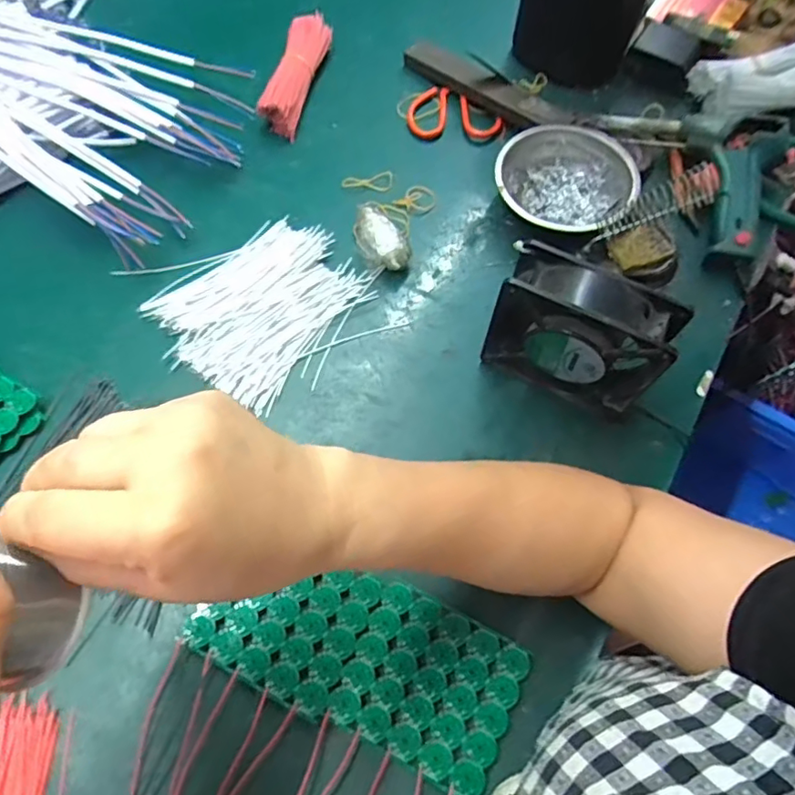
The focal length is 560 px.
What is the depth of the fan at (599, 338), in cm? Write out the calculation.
Endpoints: (498, 293), (673, 363)
True size ≈ 13.9 cm
Size in pixels = √((673 − 498)² + (363 − 293)²) = 188 px
Depth = focal length × true size ÷ size in pixels = 560 × 13.9 ÷ 188 = 41.4 cm
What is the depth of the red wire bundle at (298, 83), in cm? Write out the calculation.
Endpoints: (319, 12), (272, 132)
True size ≈ 13.6 cm
Size in pixels = √((319 − 272)² + (132 − 12)²) = 129 px
Depth = focal length × true size ÷ size in pixels = 560 × 13.6 ÷ 129 = 59.0 cm
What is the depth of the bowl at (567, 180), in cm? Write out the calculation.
Endpoints: (494, 179), (641, 180)
True size ≈ 13.9 cm
Size in pixels = √((641 − 494)² + (180 − 179)²) = 147 px
Depth = focal length × true size ÷ size in pixels = 560 × 13.9 ÷ 147 = 53.0 cm
